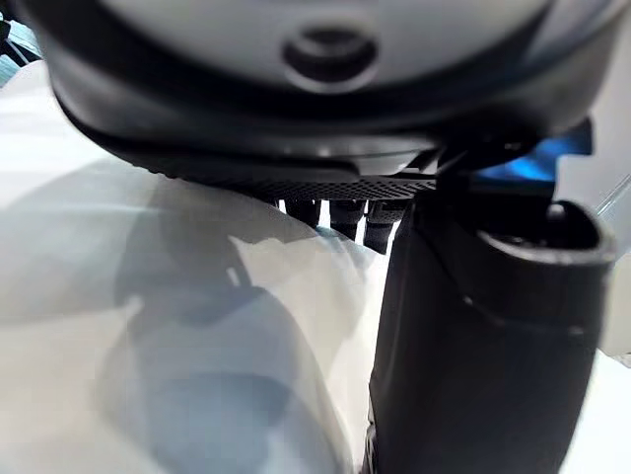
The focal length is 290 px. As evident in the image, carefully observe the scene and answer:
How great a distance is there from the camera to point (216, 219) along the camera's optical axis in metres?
0.102

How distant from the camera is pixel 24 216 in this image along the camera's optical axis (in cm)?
8.1

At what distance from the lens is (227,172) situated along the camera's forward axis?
72 mm

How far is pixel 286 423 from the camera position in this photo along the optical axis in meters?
0.072

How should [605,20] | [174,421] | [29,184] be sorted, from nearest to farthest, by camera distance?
[605,20] < [174,421] < [29,184]

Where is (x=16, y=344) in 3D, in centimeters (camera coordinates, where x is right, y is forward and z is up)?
(-6.9, 6.4, -2.0)

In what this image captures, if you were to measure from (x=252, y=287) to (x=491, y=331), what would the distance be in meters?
0.067

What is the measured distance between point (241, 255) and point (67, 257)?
4.5cm

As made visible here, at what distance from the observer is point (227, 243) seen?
0.097 meters

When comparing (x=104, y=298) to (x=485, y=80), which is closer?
(x=485, y=80)

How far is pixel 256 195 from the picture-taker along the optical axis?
0.345 ft

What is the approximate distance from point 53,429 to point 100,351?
0.080 ft

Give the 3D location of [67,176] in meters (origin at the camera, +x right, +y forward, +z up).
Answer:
(-0.083, 0.094, 0.025)

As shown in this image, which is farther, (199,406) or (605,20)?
(199,406)

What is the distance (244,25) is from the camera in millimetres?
41

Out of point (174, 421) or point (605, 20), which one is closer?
point (605, 20)

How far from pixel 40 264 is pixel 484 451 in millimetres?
110

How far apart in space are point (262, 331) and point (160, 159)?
5.1 centimetres

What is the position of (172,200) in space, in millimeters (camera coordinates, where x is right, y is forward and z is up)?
(-53, 101, 18)

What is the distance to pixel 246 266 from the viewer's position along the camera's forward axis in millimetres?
95

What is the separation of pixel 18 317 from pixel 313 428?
75 millimetres

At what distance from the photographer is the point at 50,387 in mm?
53

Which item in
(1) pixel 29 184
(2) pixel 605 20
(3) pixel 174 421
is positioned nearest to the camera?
(2) pixel 605 20
